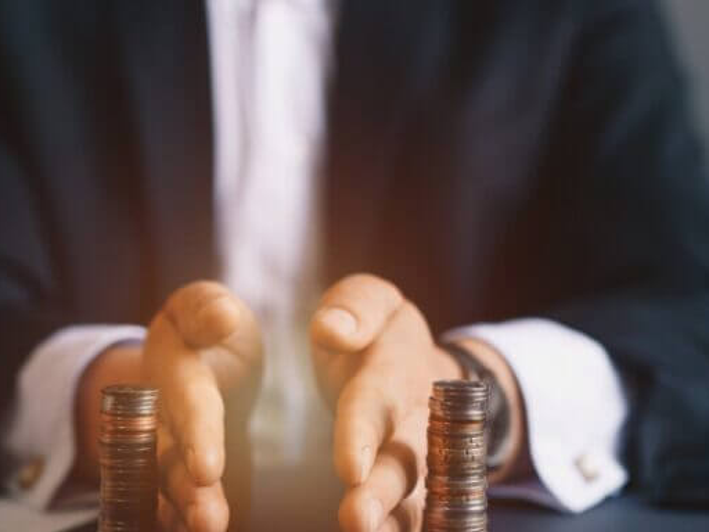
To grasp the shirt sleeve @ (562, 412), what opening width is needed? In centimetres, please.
9.8 cm
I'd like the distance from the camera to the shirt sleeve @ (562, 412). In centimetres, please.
81.3 cm
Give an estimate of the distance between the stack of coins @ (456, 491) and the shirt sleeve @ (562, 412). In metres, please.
0.237 m
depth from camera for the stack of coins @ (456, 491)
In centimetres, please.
58.9 cm
